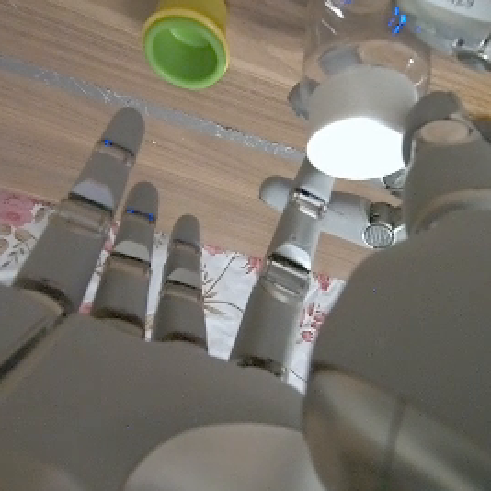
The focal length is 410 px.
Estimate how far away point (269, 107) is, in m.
0.333
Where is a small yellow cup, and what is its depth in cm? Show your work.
Pixel: (184, 34)
Endpoints: (144, 33), (225, 33)
Size in the image = 225 - 144 = 81 px
True size ~ 4.6 cm
Distance = focal length * true size / size in the image = 410 * 4.6 / 81 = 23.3 cm
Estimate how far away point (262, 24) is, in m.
0.266
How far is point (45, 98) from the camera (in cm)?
36.2
